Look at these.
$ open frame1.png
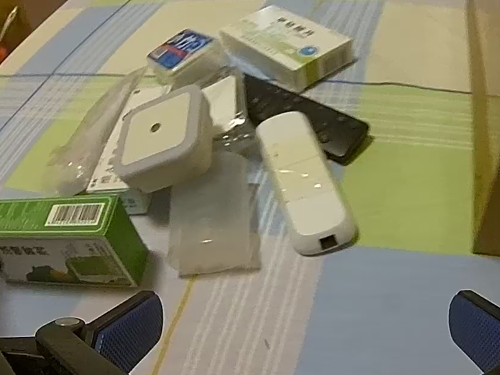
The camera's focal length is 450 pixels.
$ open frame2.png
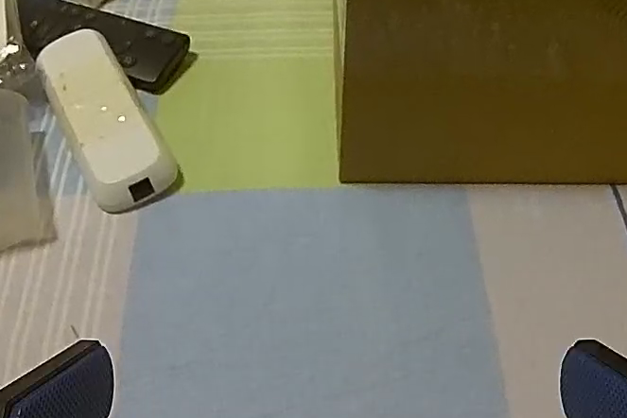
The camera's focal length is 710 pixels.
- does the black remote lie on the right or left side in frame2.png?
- left
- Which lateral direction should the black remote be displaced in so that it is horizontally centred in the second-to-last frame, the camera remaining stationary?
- left
